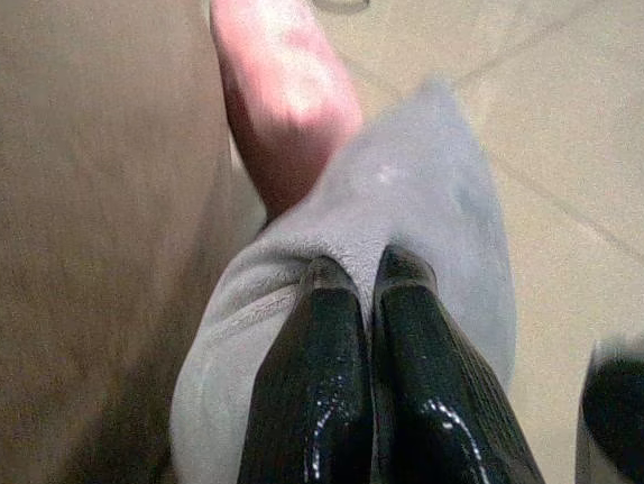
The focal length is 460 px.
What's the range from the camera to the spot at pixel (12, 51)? ~24.6cm.
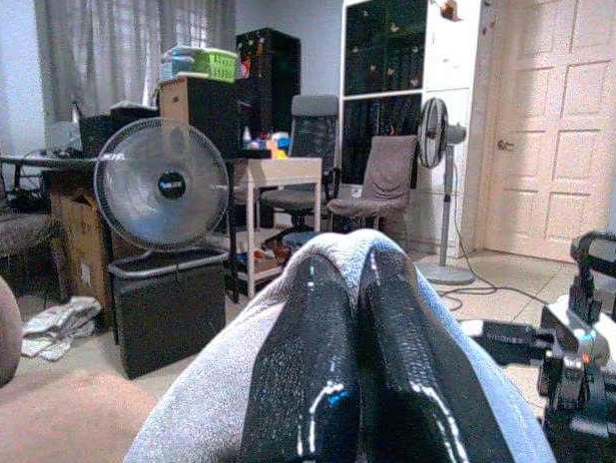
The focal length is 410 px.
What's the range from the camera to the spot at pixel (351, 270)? ~8.7cm.
